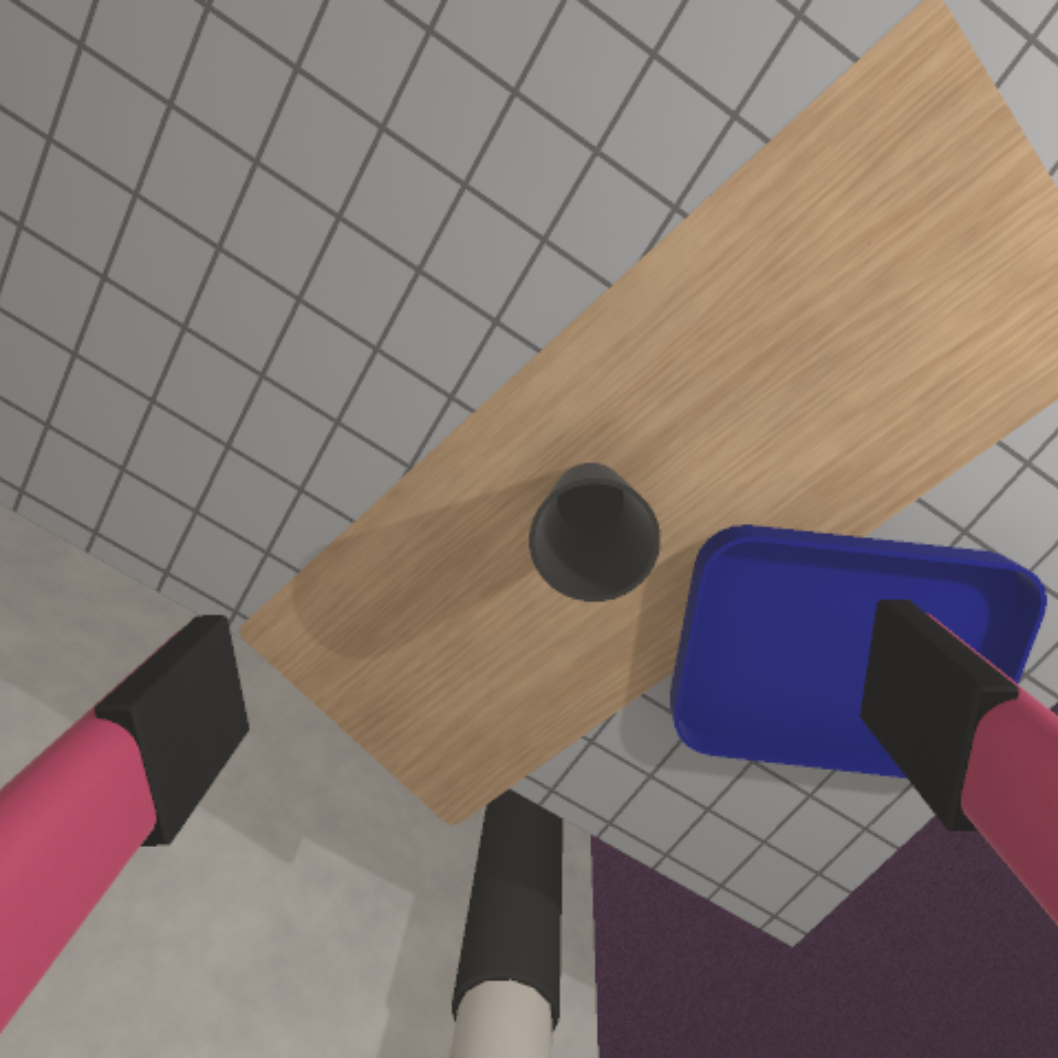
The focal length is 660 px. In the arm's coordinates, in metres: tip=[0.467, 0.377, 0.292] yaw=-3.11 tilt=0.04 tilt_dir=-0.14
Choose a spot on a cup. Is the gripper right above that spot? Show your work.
Cup: pixel (594, 534)
Going straight down, the gripper lands at: (566, 404)
Error right in the image ≈ 0.016 m
Error up in the image ≈ -0.082 m
Image right, in the arm's axes = (cos(yaw), sin(yaw)) = (cos(-3.11), sin(-3.11)) = (-1.000, -0.032)
Image up, in the arm's axes = (-sin(yaw), cos(yaw)) = (0.032, -1.000)
Move = error right * image right + error up * image up = 0.016 * (-1.000, -0.032) + (-0.082) * (0.032, -1.000) = (-0.019, 0.081) m
New position = tip + move = (0.467, 0.377) + (-0.019, 0.081) = (0.448, 0.458) m
Length of the move = sqrt((-0.019)^2 + 0.081^2) = 0.083 m
Lined up (within 0.02 m)? 0.083 >= 0.02, so no
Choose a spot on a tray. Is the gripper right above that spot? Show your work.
Tray: pixel (816, 633)
Going straight down, the gripper lands at: (566, 404)
Error right in the image ≈ 0.163 m
Error up in the image ≈ -0.155 m
Image right, in the arm's axes = (cos(yaw), sin(yaw)) = (cos(-3.11), sin(-3.11)) = (-1.000, -0.032)
Image up, in the arm's axes = (-sin(yaw), cos(yaw)) = (0.032, -1.000)
Move = error right * image right + error up * image up = 0.163 * (-1.000, -0.032) + (-0.155) * (0.032, -1.000) = (-0.168, 0.150) m
New position = tip + move = (0.467, 0.377) + (-0.168, 0.150) = (0.299, 0.527) m
Length of the move = sqrt((-0.168)^2 + 0.150^2) = 0.225 m
Lined up (within 0.02 m)? 0.225 >= 0.02, so no
